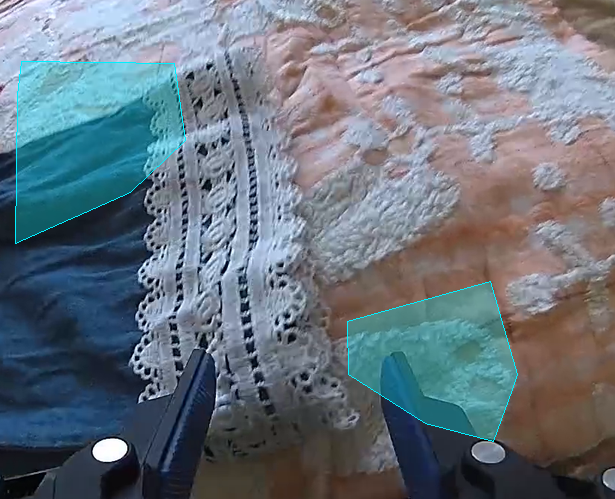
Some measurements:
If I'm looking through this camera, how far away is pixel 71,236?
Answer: 20.0 centimeters.
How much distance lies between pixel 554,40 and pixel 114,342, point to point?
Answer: 30.5 centimeters.
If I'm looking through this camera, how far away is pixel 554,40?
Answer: 24.6 centimeters.
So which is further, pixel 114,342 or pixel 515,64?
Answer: Pixel 515,64.
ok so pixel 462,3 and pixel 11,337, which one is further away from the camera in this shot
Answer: Pixel 462,3.
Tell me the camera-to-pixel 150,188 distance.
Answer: 20.2 centimeters.
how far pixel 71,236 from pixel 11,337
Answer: 5.7 centimeters.
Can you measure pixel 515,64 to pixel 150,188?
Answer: 21.4 centimeters.
